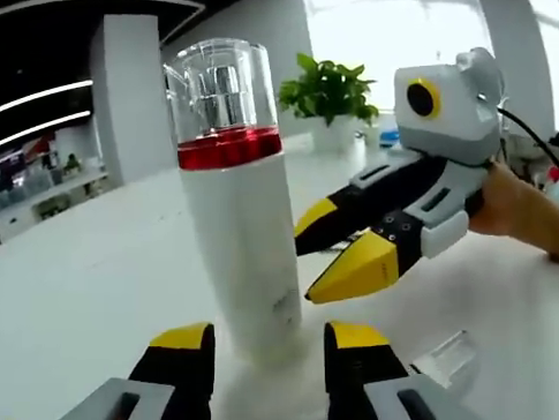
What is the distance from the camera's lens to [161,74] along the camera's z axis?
2.186 meters

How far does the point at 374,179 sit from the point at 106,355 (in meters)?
0.239

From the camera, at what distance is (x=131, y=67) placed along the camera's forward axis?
1885 millimetres

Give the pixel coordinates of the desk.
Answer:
(55,302)

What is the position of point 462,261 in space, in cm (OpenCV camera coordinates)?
(18.0, 4.9, 18.6)

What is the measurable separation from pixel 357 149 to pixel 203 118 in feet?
2.717

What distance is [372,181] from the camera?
0.543ft

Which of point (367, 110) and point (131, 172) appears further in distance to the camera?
point (131, 172)

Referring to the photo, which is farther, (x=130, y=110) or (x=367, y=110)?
(x=130, y=110)

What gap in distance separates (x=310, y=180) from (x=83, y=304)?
1.471 feet

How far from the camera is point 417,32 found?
1.408 m

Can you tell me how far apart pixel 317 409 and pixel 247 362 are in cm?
5.3

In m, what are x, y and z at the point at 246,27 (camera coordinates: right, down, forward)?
(-0.330, -2.018, 2.129)

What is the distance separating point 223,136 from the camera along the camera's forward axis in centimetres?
8.7

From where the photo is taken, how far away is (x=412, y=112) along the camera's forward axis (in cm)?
14.5

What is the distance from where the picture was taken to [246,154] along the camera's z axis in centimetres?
9.1

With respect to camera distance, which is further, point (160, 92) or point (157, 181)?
point (160, 92)

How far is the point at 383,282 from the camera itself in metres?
0.114
